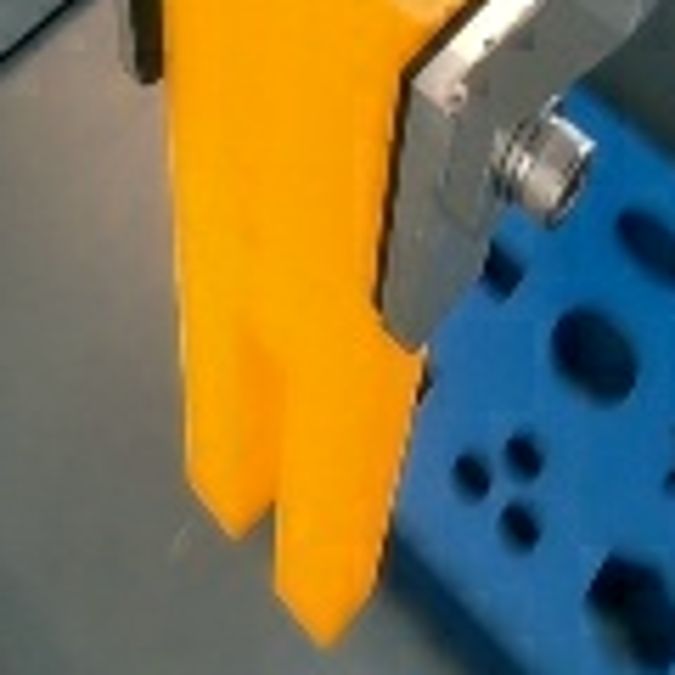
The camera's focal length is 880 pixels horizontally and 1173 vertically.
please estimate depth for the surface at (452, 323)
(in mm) 440
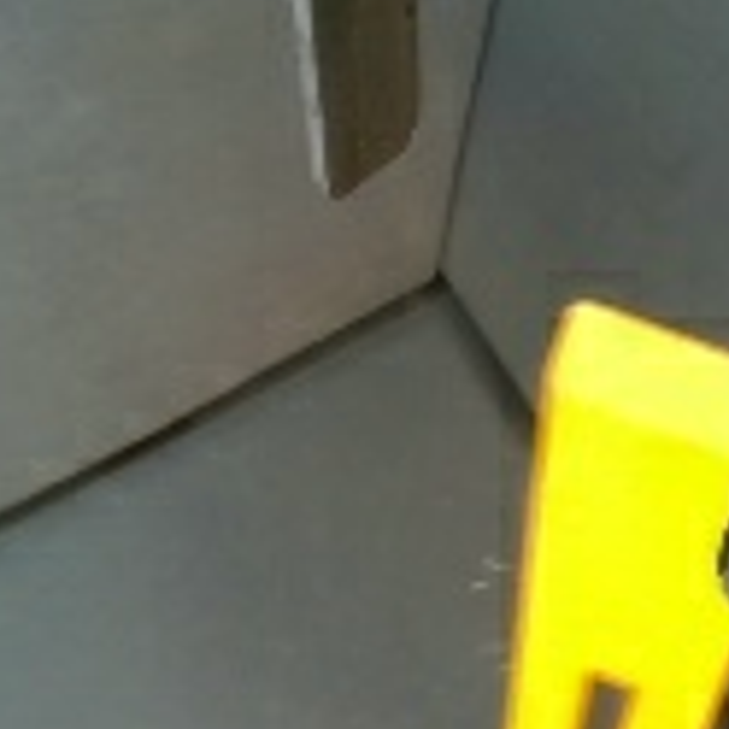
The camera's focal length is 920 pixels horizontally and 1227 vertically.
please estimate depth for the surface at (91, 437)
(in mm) 364
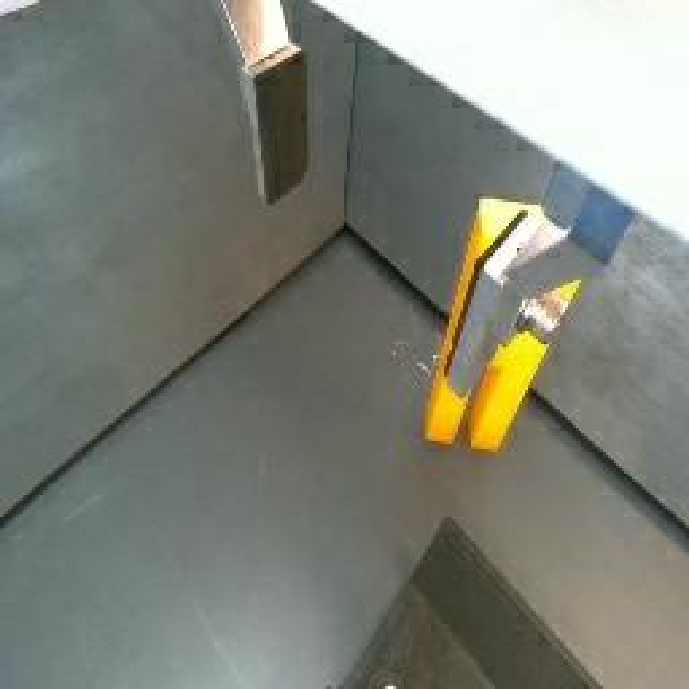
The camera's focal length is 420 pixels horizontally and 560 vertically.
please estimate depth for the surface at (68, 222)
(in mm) 290
